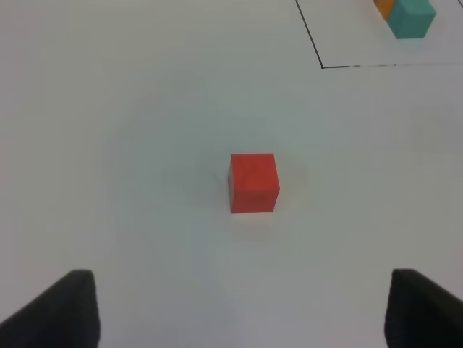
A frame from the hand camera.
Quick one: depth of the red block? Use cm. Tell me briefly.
The red block sits about 37.5 centimetres away.
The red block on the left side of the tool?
No.
